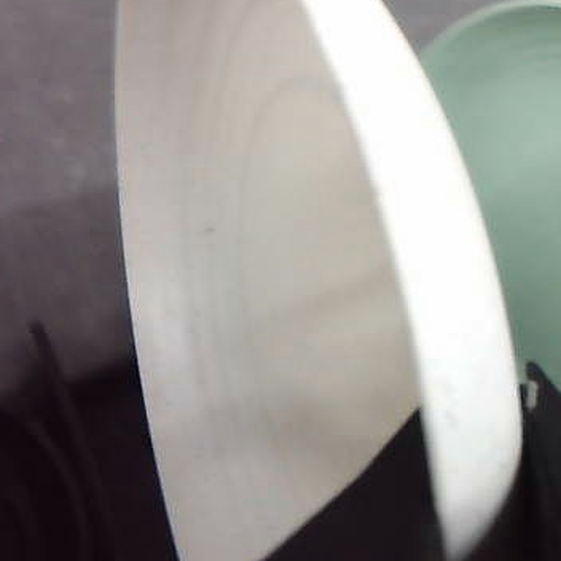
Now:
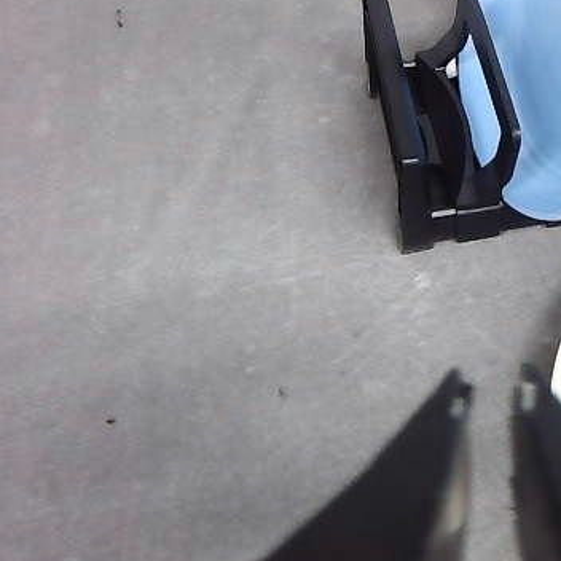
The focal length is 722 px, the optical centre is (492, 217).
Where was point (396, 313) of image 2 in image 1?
out of view
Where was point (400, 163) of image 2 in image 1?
out of view
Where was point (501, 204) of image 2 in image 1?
out of view
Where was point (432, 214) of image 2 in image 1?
out of view
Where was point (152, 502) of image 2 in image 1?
out of view
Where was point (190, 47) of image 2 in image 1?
out of view
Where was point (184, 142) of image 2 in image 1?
out of view
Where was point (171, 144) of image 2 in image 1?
out of view
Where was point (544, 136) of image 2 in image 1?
out of view
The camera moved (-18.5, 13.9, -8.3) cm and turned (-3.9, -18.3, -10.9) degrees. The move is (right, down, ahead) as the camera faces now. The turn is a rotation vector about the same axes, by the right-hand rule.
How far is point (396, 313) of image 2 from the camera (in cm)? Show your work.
In image 1: out of view, so can't triangulate
Depth ~ 36.1 cm
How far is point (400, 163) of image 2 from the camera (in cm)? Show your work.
In image 1: out of view, so can't triangulate
Depth ~ 31.6 cm
